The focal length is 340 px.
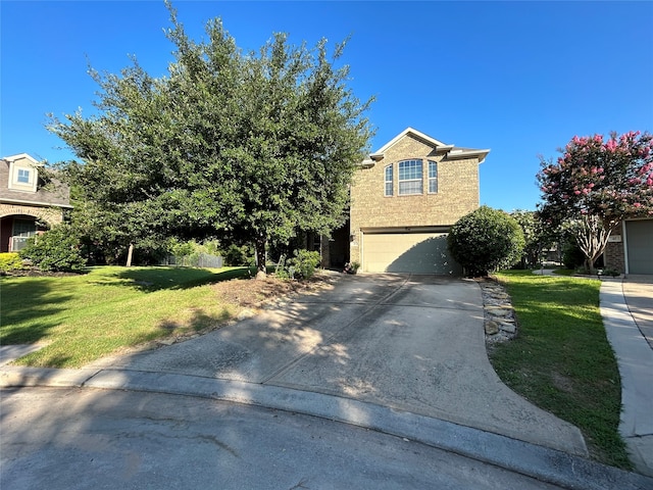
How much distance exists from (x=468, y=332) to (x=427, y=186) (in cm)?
1079

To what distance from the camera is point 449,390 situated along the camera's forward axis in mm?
4156

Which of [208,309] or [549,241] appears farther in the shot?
[549,241]

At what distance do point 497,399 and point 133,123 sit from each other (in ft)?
31.9

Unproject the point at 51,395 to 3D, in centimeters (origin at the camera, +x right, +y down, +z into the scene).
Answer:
(-366, 200, 449)

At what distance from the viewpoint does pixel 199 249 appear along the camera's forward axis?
26641 millimetres

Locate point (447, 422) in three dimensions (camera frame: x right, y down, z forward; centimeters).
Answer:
(125, 184, 351)

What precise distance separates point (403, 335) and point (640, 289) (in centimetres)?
825

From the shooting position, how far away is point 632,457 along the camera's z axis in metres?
2.89

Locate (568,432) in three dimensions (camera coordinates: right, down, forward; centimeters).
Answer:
(234, 181, 327)

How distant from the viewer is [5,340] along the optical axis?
670cm

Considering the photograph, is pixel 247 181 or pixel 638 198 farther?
pixel 638 198

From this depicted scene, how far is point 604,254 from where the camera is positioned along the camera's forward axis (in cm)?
1455

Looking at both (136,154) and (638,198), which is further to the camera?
(638,198)

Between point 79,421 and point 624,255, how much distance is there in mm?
18559

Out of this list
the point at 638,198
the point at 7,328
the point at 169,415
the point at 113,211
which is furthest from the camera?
the point at 638,198

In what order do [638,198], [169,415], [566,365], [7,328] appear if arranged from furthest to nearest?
[638,198]
[7,328]
[566,365]
[169,415]

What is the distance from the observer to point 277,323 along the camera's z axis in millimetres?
7184

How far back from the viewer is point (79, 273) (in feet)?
51.9

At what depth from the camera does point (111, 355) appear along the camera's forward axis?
565 centimetres

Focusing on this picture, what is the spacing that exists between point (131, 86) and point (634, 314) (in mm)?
13552

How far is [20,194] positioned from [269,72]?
17.8 m

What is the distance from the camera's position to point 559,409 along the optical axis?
3.62m
